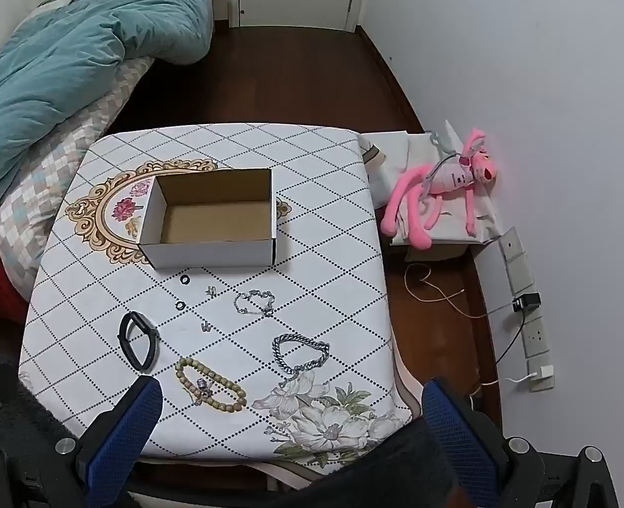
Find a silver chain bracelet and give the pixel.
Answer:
[298, 352]

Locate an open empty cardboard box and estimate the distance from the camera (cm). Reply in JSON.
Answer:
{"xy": [214, 219], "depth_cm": 46.1}

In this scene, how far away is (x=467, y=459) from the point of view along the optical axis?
0.068 m

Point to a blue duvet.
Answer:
[17,99]

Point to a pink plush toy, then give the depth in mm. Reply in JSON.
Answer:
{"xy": [441, 189], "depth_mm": 876}

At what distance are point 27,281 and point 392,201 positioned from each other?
2.943 feet

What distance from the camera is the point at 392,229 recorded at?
2.639ft

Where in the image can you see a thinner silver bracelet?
(254,303)

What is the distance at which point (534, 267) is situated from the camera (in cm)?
65.9

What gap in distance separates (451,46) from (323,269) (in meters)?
1.075

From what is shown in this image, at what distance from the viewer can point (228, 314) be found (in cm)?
39.6

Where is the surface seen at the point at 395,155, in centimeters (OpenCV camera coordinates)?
(27.1, -31.9, 94.6)

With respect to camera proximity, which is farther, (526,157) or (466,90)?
(466,90)

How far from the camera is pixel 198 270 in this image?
1.380ft

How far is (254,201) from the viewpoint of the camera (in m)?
0.486

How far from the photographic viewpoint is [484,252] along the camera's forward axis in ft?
2.904

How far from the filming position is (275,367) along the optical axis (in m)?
0.371

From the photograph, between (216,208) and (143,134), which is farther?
(143,134)

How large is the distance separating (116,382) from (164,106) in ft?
4.536

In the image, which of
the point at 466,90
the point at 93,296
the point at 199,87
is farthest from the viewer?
the point at 199,87

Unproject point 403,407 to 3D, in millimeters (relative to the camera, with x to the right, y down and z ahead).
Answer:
(131, 209, 380)

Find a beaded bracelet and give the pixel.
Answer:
(210, 384)

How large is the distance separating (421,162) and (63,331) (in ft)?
3.423
